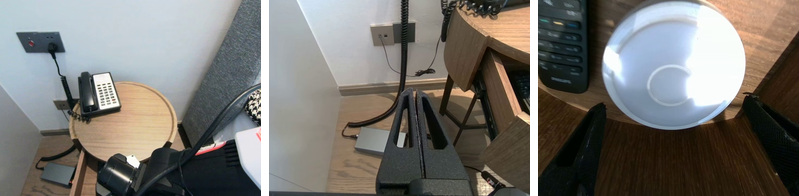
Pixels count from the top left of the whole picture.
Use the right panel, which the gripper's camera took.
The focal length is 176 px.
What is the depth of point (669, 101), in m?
0.104
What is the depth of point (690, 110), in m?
0.107
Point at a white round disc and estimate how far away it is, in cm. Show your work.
Position in the image: (672, 62)
Edge pixels: (601, 65), (745, 65)
Apparent size = 745 - 601 = 144 px
True size: about 7.9 cm
Distance from the camera = focal length * true size / apparent size = 176 * 7.9 / 144 = 9.7 cm
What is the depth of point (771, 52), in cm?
14.0
